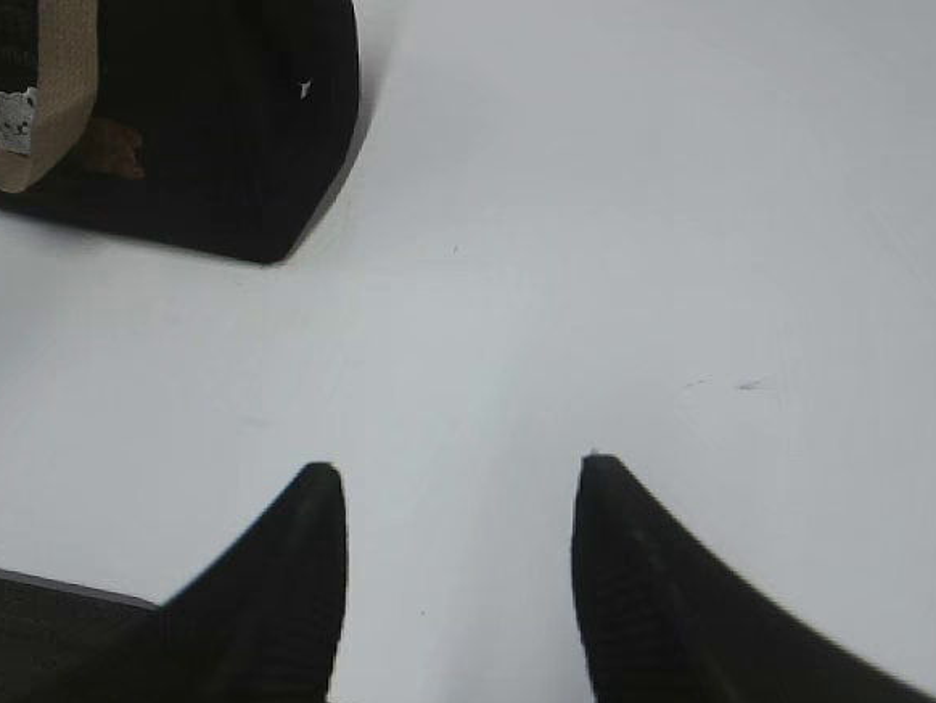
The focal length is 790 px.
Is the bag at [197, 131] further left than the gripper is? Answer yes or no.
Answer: yes
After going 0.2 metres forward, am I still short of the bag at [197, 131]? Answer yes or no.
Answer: yes
